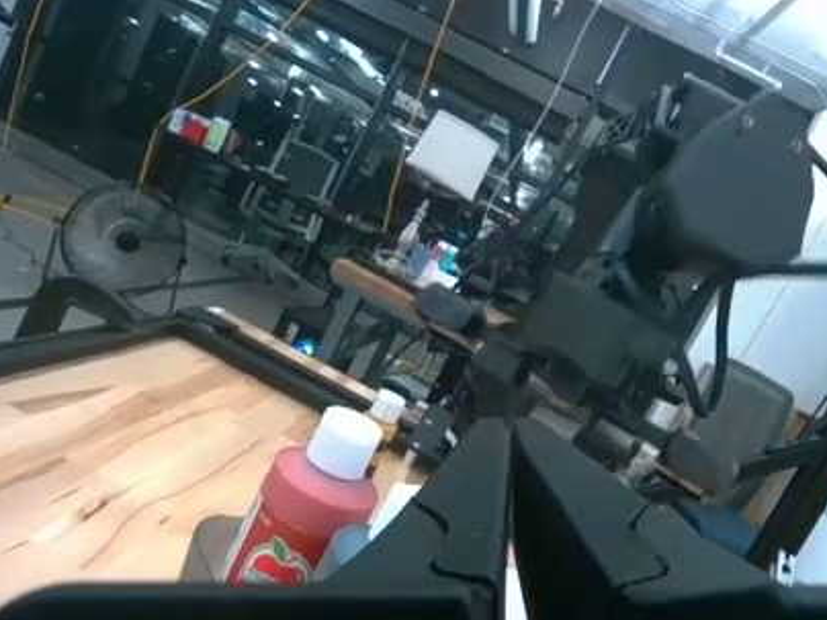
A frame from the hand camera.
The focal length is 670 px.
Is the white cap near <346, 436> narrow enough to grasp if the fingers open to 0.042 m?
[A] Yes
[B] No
A

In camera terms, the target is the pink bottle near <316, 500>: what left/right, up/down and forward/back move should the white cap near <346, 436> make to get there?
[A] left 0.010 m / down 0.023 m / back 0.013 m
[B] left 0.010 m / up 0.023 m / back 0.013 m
A

